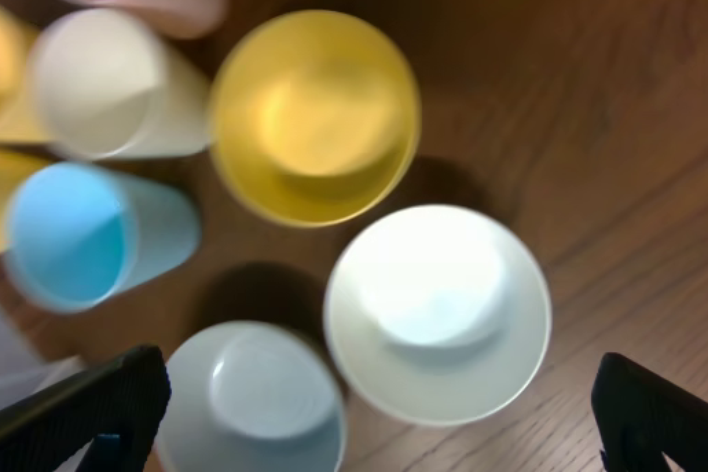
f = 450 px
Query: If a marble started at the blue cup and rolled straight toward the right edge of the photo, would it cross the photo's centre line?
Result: yes
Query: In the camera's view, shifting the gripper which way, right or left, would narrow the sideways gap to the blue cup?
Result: left
